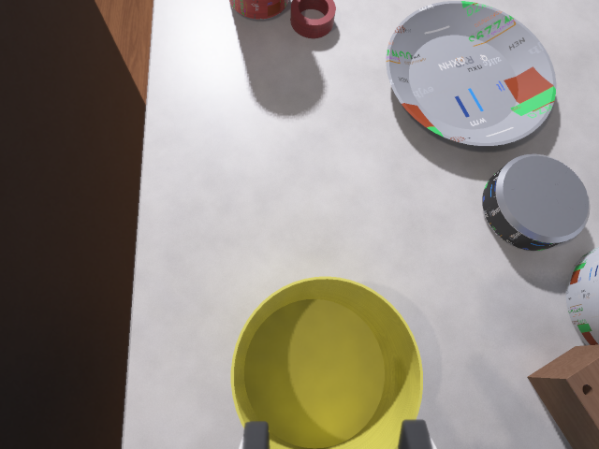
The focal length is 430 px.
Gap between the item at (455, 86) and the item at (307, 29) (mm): 64 millimeters
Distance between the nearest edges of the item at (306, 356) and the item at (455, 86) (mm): 180 millimeters
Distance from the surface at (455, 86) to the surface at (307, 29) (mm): 164 millimeters
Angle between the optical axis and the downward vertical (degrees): 18 deg
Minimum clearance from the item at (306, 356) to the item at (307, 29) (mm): 275 millimeters
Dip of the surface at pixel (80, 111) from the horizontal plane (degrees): 90 deg
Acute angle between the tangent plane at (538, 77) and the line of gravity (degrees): 54 deg
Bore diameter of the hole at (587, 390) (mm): 8 millimeters
